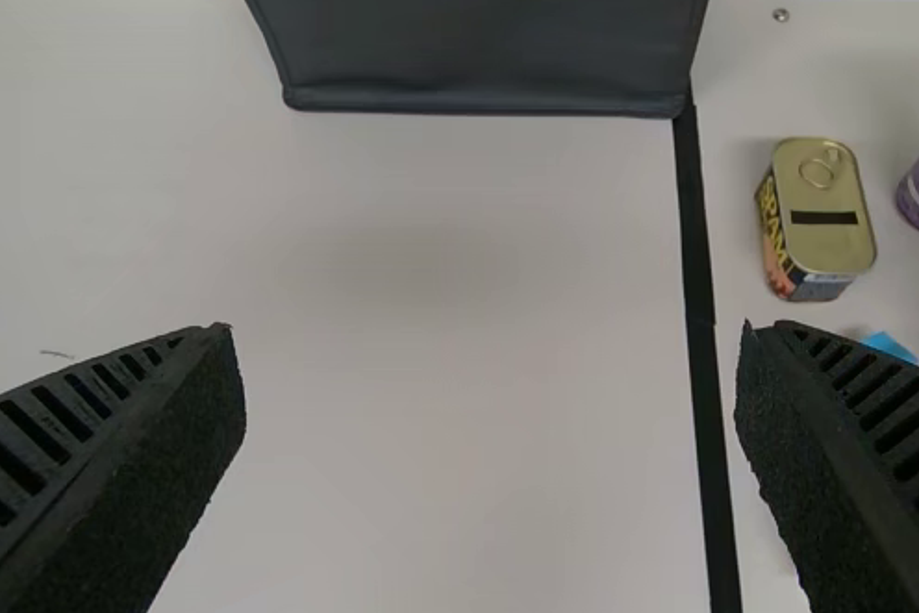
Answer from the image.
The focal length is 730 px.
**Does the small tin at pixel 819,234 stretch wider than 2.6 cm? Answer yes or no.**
Yes.

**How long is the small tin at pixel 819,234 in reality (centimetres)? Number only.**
10.9

